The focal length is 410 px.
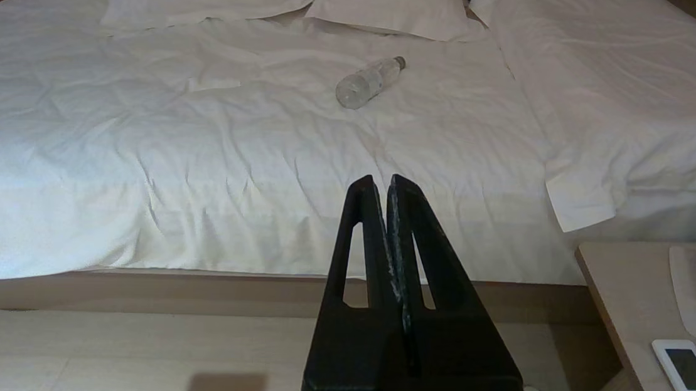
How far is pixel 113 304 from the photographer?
1116mm

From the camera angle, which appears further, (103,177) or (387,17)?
(387,17)

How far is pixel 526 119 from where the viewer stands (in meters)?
0.763

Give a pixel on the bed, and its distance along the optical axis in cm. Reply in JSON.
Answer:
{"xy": [204, 165], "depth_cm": 71.9}

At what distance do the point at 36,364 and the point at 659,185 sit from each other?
1.419m

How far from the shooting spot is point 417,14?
1060 mm

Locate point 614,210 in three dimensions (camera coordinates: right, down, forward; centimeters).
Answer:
(40.5, 2.2, 60.4)

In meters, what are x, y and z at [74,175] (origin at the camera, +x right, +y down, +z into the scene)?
(-0.485, -0.036, 0.726)

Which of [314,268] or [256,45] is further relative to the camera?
[256,45]

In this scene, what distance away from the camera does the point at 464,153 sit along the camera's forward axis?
70.7 centimetres

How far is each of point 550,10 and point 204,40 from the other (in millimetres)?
862

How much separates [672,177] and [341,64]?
2.246ft

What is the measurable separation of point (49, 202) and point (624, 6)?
4.223 feet

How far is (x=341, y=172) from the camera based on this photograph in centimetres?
69.4

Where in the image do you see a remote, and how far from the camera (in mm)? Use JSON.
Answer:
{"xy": [690, 375], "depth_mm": 492}

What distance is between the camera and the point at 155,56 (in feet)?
3.350

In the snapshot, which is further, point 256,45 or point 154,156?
point 256,45

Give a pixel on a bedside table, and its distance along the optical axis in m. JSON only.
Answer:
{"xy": [644, 302], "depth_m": 0.573}

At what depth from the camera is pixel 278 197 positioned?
704 millimetres

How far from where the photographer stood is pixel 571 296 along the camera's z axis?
1.012m
